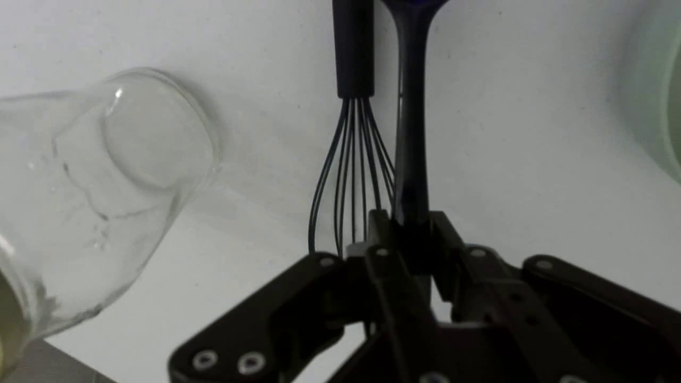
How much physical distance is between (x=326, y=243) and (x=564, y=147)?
0.562ft

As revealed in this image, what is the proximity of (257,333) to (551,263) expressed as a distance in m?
0.090

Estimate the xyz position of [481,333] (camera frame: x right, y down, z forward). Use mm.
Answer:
(34, 34, 94)

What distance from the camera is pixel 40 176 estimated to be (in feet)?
0.855

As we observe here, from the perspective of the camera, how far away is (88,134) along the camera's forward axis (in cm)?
24.7

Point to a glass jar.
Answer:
[154,132]

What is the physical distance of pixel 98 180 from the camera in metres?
0.257

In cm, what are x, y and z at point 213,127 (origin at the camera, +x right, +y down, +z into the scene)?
(-8.2, -4.2, 25.0)

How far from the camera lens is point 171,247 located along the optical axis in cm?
28.8

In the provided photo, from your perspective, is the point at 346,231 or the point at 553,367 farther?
the point at 346,231

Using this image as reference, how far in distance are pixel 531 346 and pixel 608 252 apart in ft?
0.843

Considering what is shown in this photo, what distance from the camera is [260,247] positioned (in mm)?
286

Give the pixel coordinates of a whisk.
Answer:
(356, 59)

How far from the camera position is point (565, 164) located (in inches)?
10.12

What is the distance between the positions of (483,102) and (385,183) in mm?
79

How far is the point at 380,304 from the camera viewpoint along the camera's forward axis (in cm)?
9.5

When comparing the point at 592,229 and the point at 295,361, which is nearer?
the point at 295,361

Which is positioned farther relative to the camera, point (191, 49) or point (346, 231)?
point (346, 231)

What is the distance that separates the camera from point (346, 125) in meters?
0.239
